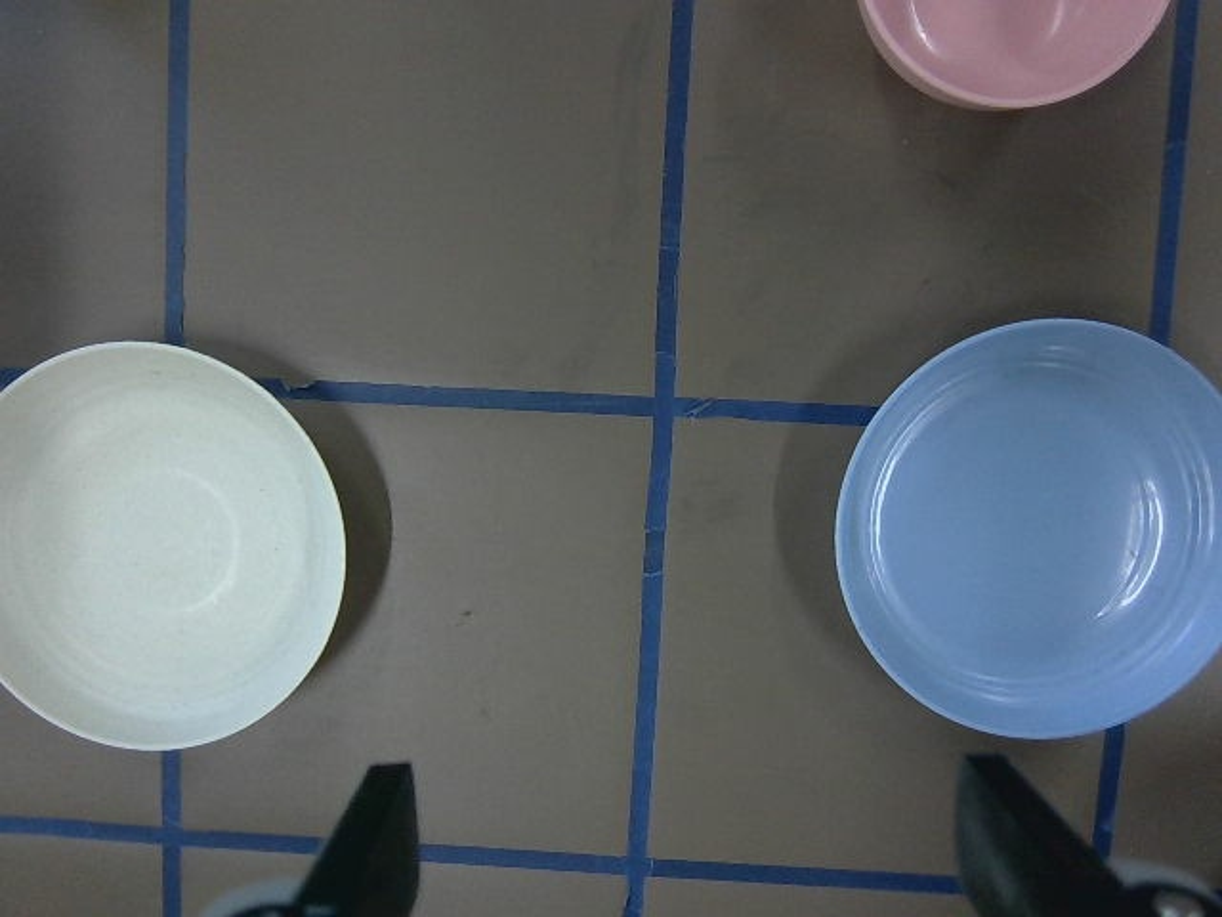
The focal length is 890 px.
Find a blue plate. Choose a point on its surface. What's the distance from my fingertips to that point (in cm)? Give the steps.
Where the fingertips would meet: at (680, 778), depth ≈ 16.0 cm
Blue plate: at (1032, 526), depth ≈ 43.8 cm
Ahead = object depth - fingertip depth = 43.8 - 16.0 = 27.8 cm
Right of the fingertips ≈ 19.4 cm
Down from the fingertips ≈ -2.4 cm
Straight-line distance = √(ahead² + right² + down²) = √(27.8² + 19.4² + (-2.4)²) = 34.0 cm
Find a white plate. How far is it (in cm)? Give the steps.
Location: (163, 545)
Edges: (172, 346), (172, 749)
Span in pixels = 749 - 346 = 403 px
Real span ≈ 19.9 cm
Depth = focal length × real span / span in pixels = 890 × 19.9 / 403 = 43.9 cm
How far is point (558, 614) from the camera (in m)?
0.45
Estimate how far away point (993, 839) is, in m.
0.13
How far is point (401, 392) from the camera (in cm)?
44.6
